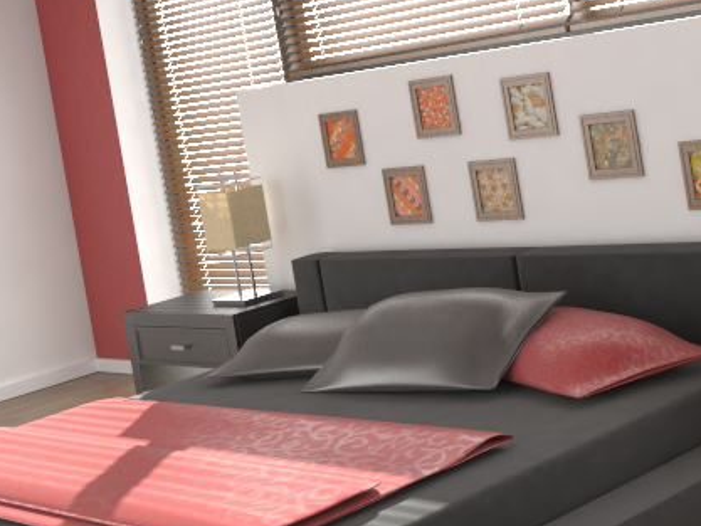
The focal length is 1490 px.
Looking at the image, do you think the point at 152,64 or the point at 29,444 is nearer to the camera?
the point at 29,444

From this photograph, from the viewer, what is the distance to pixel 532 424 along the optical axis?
3652 millimetres

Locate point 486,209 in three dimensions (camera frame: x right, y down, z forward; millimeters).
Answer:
(448, -179, 4942)

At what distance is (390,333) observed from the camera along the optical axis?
4256 millimetres

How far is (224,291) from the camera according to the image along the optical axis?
596 centimetres

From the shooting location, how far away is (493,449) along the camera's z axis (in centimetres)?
349

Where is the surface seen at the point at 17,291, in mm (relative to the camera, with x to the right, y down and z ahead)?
(-1522, 130, 6804)

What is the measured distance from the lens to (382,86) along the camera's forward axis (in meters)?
5.17

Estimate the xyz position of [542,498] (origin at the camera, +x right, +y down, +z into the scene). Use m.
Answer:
(0.41, 0.50, 3.31)

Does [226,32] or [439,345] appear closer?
[439,345]

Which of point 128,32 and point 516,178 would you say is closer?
point 516,178

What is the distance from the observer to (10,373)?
22.3 feet

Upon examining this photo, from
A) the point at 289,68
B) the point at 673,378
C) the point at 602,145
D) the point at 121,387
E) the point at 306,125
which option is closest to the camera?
the point at 673,378

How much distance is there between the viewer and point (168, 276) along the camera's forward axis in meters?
6.77

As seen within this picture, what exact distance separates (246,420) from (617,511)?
1.10 meters

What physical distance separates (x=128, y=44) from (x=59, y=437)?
2907 mm

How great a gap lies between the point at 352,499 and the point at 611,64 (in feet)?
6.04

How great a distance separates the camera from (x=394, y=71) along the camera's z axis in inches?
201

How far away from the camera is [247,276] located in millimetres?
6387

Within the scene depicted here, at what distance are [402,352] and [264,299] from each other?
1460 mm

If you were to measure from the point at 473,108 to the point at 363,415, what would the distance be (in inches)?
51.8

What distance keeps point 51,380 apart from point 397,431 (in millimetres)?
3612

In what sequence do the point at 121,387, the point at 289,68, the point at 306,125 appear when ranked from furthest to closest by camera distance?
the point at 121,387 > the point at 289,68 > the point at 306,125
